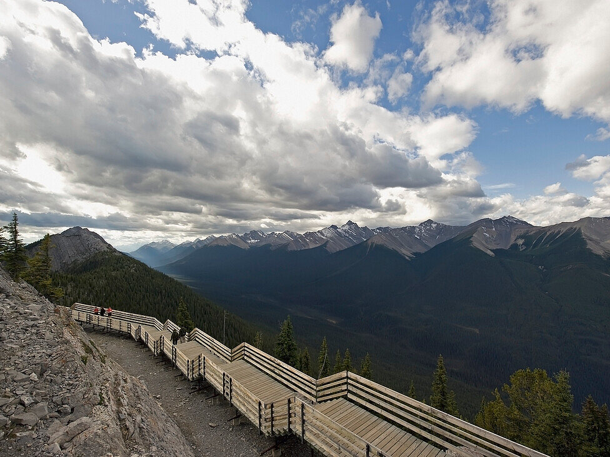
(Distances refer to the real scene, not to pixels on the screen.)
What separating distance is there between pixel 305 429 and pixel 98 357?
929 cm

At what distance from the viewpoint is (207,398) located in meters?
14.0

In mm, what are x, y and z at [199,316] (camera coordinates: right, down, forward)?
(-28622, 24123, 74686)

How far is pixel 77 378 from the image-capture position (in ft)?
28.0

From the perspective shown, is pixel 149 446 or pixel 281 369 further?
pixel 281 369

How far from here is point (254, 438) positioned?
11131mm

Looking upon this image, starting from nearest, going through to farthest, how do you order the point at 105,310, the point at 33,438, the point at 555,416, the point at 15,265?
the point at 33,438 → the point at 555,416 → the point at 105,310 → the point at 15,265

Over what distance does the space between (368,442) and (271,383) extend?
6845 millimetres

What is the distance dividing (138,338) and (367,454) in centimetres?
2120

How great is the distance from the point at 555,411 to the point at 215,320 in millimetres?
75894

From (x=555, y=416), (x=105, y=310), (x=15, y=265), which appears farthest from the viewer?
(x=15, y=265)

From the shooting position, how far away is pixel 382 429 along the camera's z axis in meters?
9.41

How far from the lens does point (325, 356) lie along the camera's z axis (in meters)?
37.9

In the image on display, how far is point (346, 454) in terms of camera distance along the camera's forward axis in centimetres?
834

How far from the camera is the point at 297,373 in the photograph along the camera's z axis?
1315 centimetres

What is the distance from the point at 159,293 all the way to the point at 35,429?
254ft

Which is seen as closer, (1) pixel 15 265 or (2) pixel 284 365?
(2) pixel 284 365

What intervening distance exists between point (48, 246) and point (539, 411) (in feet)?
172

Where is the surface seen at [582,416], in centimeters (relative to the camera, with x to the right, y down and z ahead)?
(1570, 1071, 1523)

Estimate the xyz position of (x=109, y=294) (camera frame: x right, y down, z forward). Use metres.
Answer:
(-41.30, 14.28, 58.39)

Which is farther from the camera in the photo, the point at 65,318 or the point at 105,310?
the point at 105,310

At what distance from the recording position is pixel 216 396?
45.8 feet

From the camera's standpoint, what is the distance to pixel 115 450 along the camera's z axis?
6661 mm
